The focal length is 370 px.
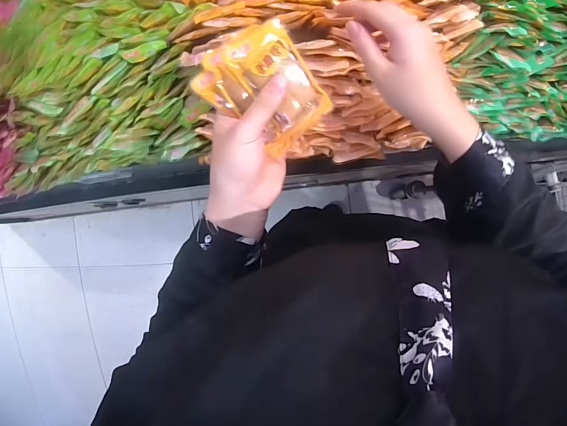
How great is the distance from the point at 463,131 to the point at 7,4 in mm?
564

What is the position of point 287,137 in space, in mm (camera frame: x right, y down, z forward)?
(3, -66, 318)

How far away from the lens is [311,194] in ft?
4.42

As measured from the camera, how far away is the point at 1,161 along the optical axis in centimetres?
43.0

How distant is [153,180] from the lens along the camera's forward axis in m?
0.67

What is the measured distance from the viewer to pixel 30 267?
1.49 metres

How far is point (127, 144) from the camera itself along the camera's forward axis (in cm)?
40.3

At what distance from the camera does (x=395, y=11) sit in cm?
25.1

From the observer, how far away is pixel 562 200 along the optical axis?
82.3cm

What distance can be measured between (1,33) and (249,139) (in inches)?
15.48

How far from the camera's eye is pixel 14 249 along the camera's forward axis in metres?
1.49

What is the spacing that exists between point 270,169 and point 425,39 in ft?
0.56

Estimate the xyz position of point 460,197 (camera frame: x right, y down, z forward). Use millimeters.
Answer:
(159, -13, 302)

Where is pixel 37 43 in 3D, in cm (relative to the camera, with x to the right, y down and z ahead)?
(-30.3, -20.0, 33.6)

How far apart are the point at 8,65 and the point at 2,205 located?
54.4 centimetres

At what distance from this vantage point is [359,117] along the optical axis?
38.9cm
